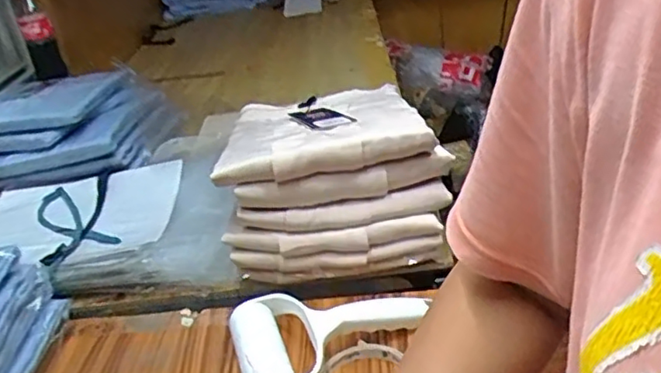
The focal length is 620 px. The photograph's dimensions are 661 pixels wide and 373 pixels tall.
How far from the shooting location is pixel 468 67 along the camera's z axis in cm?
189.7

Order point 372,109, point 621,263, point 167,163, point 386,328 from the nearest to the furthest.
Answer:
point 621,263, point 386,328, point 372,109, point 167,163

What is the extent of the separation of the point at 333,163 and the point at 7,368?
1.083 feet

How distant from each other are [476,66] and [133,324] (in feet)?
5.048

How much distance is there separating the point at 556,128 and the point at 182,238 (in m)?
0.482

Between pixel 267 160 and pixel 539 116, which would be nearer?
pixel 539 116

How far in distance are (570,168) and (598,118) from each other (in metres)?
0.043

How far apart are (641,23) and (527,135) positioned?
3.77 inches

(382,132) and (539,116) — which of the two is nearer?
(539,116)

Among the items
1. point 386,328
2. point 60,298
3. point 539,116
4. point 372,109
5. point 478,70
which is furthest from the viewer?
point 478,70

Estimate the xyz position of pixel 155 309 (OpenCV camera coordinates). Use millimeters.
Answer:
(-184, 129, 650)

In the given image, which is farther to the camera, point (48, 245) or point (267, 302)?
point (48, 245)

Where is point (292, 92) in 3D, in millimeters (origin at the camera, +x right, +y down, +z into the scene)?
(-73, -177, 1171)

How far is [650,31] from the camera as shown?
19.9cm

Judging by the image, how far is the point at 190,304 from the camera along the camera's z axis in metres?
0.645

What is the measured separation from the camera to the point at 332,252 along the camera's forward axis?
0.601m

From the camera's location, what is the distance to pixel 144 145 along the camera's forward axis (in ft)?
3.028

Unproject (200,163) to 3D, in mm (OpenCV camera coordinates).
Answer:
(-175, -31, 832)

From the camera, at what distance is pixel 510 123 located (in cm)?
29.4

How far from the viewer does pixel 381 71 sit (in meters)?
1.264

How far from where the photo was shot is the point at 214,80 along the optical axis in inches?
50.47

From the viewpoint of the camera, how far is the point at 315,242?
597 mm

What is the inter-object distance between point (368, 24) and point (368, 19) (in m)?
0.034
